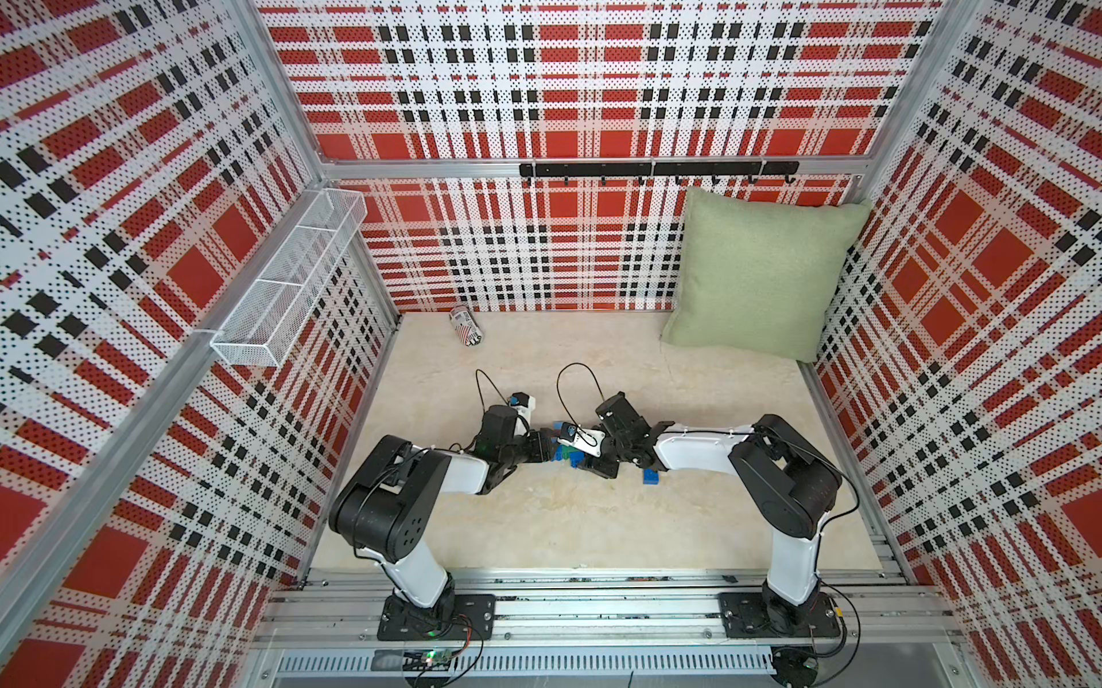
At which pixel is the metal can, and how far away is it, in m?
(469, 332), 1.157 m
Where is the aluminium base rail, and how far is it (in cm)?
(550, 629), 74.2 cm
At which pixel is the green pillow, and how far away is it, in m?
(747, 264), 0.986 m
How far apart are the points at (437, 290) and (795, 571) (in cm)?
106.9
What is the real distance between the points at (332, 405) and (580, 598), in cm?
69.7
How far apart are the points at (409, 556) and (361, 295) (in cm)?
83.5
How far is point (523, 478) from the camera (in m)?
0.93
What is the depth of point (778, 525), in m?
0.52
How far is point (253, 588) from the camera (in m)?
0.73
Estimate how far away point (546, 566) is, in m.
0.82
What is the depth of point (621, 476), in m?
0.93
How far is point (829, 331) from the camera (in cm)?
109.8
